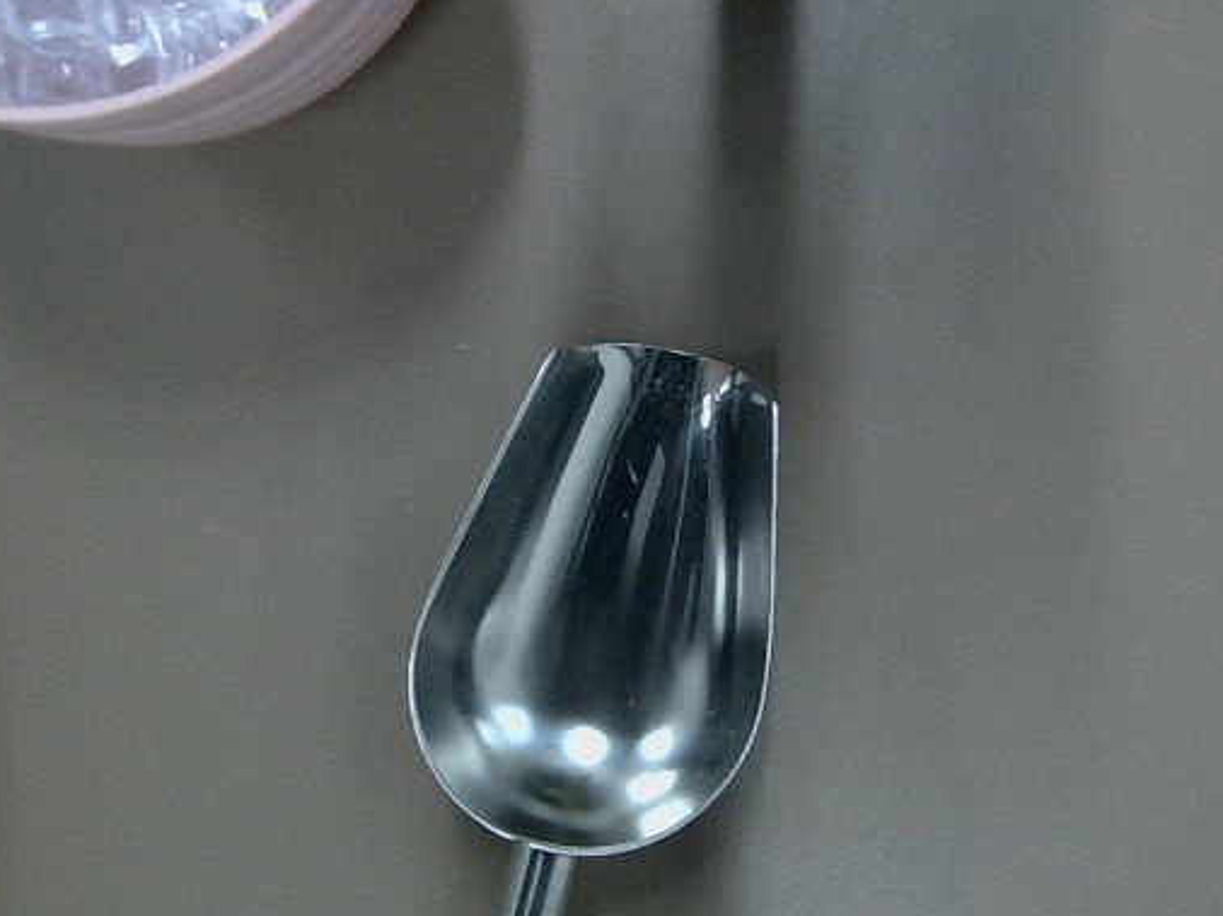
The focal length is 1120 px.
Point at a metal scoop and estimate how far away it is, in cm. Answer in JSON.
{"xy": [610, 641], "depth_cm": 30.5}
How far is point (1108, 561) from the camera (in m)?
0.327
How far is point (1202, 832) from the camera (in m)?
0.323
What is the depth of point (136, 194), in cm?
35.4
